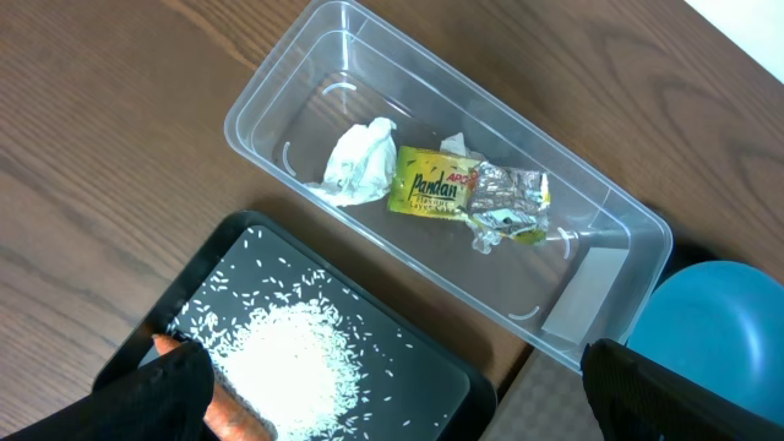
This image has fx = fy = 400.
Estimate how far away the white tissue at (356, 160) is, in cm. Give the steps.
Actual size ≈ 5.6 cm
Edges: (336, 145), (390, 185)
Size in the image = sqrt((390 - 336)^2 + (185 - 145)^2) = 67 px
Depth = focal length * actual size / size in the image = 400 * 5.6 / 67 = 33.4 cm
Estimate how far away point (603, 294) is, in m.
0.325
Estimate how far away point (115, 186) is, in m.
0.334
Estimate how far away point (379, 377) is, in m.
0.352
